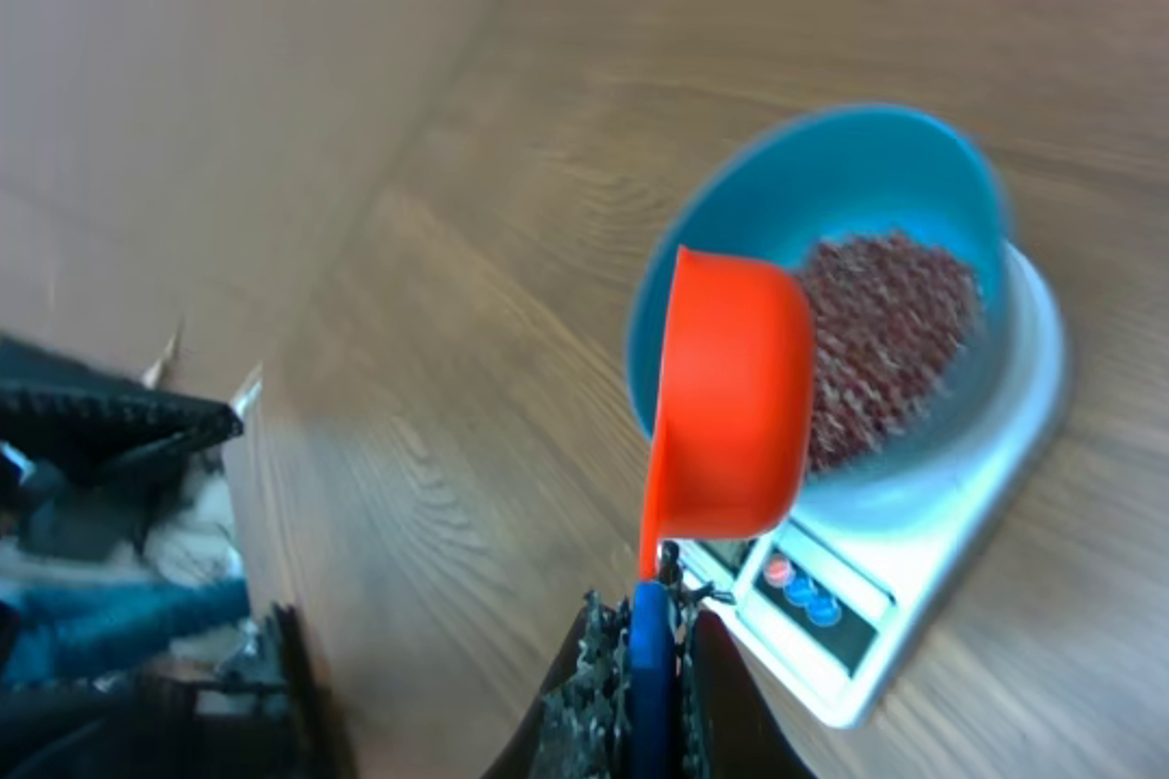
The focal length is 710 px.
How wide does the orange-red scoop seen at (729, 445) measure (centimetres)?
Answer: I'd say 2.9 cm.
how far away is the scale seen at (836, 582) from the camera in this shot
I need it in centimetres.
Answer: Roughly 30.7 cm from the viewpoint.
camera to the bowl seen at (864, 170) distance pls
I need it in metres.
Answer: That's 0.313 m.
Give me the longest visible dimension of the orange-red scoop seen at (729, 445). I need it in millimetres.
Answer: Somewhere around 55 mm.
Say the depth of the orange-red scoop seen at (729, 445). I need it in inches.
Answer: I'd say 5.0 in.
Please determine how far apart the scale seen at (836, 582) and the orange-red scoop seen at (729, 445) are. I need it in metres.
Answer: The distance is about 0.204 m.
